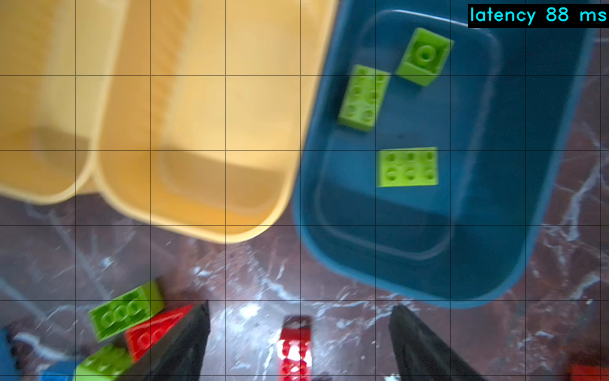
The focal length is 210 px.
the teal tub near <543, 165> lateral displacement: right by 170mm
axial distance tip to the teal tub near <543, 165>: 74mm
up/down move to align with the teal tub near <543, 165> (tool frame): up by 37mm
